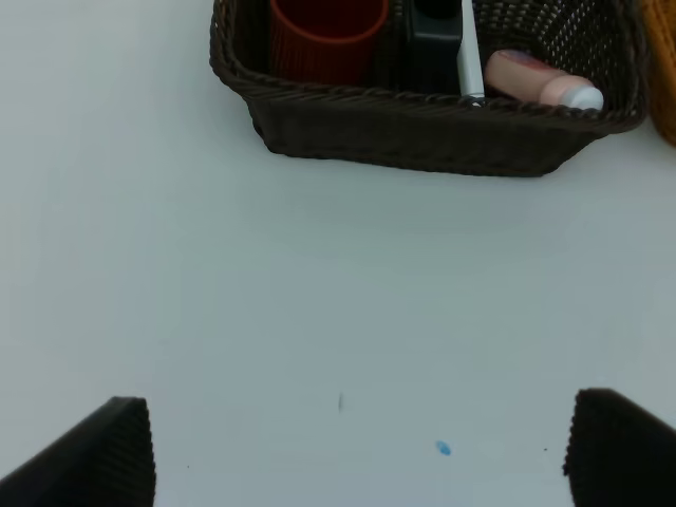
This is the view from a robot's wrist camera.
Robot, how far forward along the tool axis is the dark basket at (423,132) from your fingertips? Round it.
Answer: 0.33 metres
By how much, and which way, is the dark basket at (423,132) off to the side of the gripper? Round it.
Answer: 0.05 metres to the right
